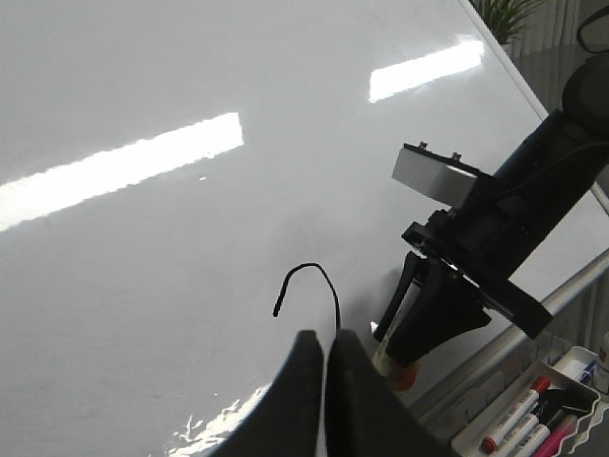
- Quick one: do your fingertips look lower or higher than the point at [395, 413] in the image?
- higher
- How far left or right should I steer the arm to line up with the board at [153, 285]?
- left by 11.8 cm
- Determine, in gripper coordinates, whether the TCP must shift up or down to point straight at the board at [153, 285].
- down
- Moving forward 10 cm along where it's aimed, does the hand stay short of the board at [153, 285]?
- yes
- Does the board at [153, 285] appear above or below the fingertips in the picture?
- above
